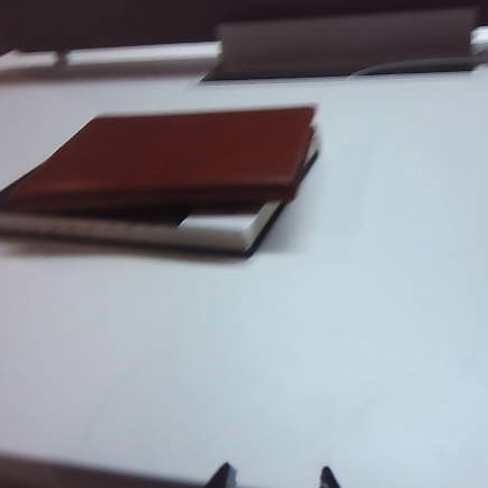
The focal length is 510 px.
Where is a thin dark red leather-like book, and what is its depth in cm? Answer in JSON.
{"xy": [213, 159], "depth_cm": 39.5}
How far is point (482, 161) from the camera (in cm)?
44.6
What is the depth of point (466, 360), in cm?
27.0
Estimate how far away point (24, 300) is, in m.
0.353
